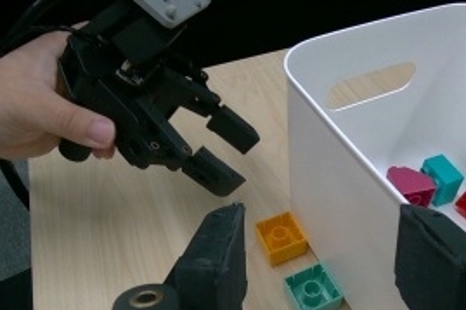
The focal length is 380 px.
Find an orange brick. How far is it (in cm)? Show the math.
Location: (284, 236)
Endpoints: (272, 217), (291, 258)
Size in the image = sqrt((291 - 272)^2 + (258 - 217)^2) = 45 px
Real size ≈ 3.6 cm
Distance = focal length * real size / size in the image = 380 * 3.6 / 45 = 30.4 cm
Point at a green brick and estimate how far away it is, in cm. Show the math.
Location: (316, 291)
Endpoints: (293, 303), (335, 282)
Size in the image = sqrt((335 - 293)^2 + (303 - 282)^2) = 47 px
Real size ≈ 3.4 cm
Distance = focal length * real size / size in the image = 380 * 3.4 / 47 = 27.5 cm
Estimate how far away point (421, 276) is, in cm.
8.6
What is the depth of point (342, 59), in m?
0.257
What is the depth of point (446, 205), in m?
0.331
